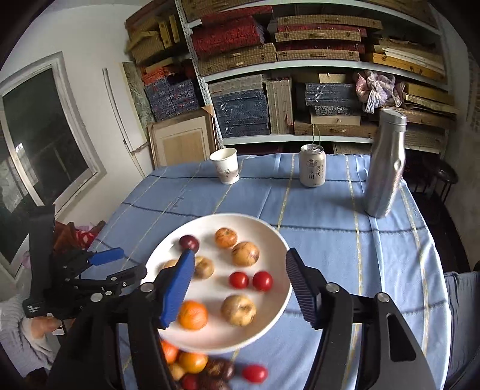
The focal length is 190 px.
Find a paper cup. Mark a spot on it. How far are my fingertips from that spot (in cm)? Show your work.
Where the fingertips would meet: pixel (242, 255), depth ≈ 12.9 cm
Paper cup: pixel (226, 165), depth ≈ 46.9 cm
Forward = object depth - fingertip depth = 46.9 - 12.9 = 34.0 cm
Right of the fingertips ≈ -4.0 cm
Down from the fingertips ≈ -13.8 cm
Total distance = sqrt(forward^2 + right^2 + down^2) = sqrt(34.0^2 + (-4.0)^2 + (-13.8)^2) = 36.9 cm
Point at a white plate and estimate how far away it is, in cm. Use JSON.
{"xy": [269, 318], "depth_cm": 20.1}
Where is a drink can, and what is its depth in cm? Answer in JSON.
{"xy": [311, 165], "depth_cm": 38.1}
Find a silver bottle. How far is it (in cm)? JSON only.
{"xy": [385, 163], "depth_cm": 24.4}
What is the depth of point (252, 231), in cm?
33.4
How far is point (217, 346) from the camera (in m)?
0.185
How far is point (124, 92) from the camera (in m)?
1.097
